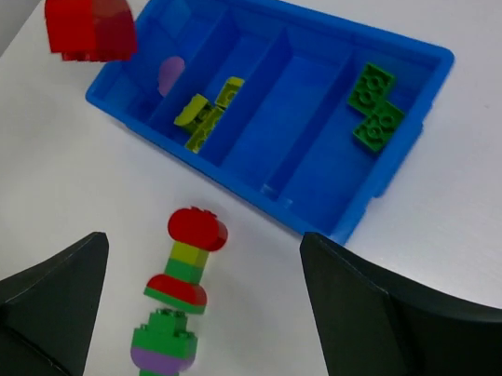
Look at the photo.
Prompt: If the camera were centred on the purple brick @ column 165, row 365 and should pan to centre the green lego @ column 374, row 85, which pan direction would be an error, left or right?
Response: left

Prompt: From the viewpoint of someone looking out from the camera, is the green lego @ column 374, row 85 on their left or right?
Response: right

